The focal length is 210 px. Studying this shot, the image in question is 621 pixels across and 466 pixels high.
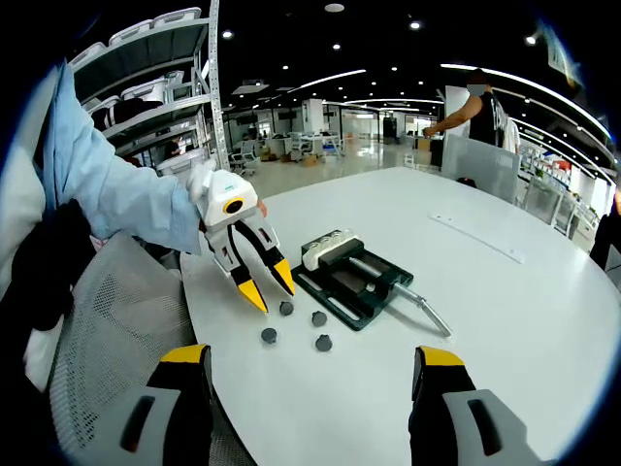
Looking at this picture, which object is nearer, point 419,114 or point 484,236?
point 484,236

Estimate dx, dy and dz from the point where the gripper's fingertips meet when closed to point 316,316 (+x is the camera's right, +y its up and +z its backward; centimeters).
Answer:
(0.1, -2.1, -11.1)

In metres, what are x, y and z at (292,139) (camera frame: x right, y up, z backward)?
(-0.458, 2.431, -4.163)

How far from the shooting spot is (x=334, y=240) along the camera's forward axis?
31.3cm

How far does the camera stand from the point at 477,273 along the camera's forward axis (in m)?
0.282

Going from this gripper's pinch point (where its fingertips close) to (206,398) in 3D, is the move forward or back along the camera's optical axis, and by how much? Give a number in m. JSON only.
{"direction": "back", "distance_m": 0.063}

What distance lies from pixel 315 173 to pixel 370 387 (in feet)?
11.906

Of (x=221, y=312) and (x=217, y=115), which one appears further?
(x=217, y=115)

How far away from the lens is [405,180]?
77.8 centimetres

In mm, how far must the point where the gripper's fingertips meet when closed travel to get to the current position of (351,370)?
100

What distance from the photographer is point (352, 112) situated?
4.612 m

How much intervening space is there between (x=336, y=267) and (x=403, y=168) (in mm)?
943

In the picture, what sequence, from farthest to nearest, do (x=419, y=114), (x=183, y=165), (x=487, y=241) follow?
(x=419, y=114) → (x=183, y=165) → (x=487, y=241)

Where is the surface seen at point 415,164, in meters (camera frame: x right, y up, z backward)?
(2.170, 1.738, -3.684)

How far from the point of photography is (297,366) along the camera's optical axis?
197 millimetres

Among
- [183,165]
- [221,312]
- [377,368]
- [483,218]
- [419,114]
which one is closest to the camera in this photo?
[377,368]

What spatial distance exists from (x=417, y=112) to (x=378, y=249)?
6.042m

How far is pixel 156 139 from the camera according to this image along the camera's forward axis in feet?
4.449

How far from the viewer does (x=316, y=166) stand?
3888 mm

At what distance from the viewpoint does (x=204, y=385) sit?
68 millimetres

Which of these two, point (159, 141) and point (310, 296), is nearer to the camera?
point (310, 296)

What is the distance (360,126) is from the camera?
4.719m

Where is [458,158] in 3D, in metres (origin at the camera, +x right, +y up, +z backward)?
(0.791, 0.479, -0.830)

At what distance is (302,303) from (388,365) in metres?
0.142

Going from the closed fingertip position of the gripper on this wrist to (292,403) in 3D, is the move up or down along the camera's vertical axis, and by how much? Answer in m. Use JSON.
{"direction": "down", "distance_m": 0.093}

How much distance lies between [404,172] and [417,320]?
0.867 m

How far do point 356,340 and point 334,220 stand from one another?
1.028 ft
